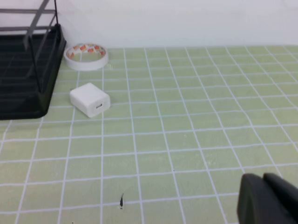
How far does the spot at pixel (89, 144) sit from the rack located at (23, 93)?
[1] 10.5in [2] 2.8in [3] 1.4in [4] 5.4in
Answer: 4
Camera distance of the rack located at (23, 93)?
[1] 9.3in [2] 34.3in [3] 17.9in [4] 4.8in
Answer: 3
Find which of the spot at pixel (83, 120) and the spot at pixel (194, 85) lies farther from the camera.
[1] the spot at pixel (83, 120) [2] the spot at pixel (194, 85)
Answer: 2
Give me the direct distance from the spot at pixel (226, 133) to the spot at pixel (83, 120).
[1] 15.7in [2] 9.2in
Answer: 2
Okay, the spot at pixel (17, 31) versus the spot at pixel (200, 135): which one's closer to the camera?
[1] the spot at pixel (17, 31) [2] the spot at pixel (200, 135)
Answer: 2
